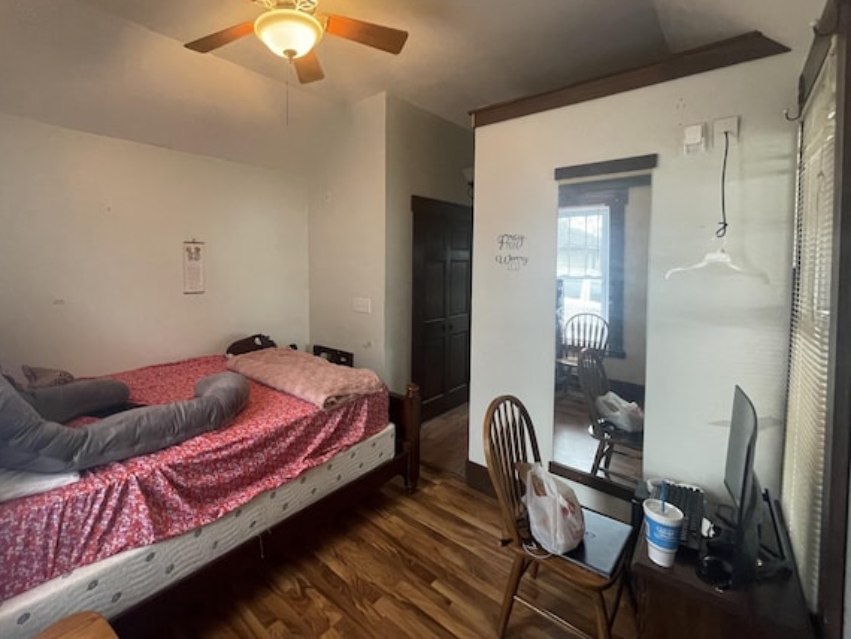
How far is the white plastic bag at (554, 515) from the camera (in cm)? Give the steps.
Endpoints: (538, 463), (559, 555)
True span ~ 35.6 cm
Span in pixels = sqrt((559 - 538)**2 + (555 - 463)**2) = 94 px
Focal length ~ 400 px
Distance from the camera = focal length * true span / span in pixels = 400 * 35.6 / 94 = 151.5 cm
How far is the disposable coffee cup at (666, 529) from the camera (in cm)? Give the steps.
Endpoints: (665, 501), (654, 564)
True span ~ 20.2 cm
Span in pixels = sqrt((665 - 654)**2 + (564 - 501)**2) = 64 px
Distance from the camera = focal length * true span / span in pixels = 400 * 20.2 / 64 = 126.2 cm
